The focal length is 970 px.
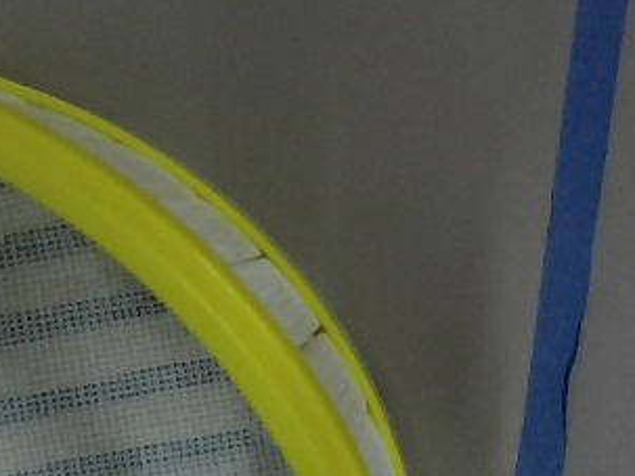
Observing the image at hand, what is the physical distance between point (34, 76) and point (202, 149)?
0.036 metres

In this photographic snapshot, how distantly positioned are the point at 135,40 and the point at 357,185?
0.053 m

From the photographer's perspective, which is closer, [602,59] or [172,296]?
[172,296]

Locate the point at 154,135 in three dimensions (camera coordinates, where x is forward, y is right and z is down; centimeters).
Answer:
(20.3, -3.2, -2.0)

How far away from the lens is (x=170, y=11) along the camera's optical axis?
0.663 feet

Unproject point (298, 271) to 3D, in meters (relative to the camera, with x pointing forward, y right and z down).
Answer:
(0.200, -0.004, 0.007)

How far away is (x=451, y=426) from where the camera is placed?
0.198 meters

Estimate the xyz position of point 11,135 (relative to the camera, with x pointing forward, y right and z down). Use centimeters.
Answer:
(14.8, -4.4, -1.4)

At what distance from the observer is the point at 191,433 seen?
18.0 centimetres

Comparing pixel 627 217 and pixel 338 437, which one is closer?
pixel 338 437

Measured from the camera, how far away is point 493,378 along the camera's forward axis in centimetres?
19.6

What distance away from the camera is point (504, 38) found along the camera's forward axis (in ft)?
0.637

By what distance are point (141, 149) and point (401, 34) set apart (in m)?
0.057

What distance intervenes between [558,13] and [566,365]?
0.071 meters

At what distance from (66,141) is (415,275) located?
0.255 ft

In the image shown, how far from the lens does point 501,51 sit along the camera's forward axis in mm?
194

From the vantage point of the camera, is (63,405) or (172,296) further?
(63,405)

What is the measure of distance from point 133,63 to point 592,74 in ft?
0.301

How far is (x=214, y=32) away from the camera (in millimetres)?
201

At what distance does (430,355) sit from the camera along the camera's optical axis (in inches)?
7.79

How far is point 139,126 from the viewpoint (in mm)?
203
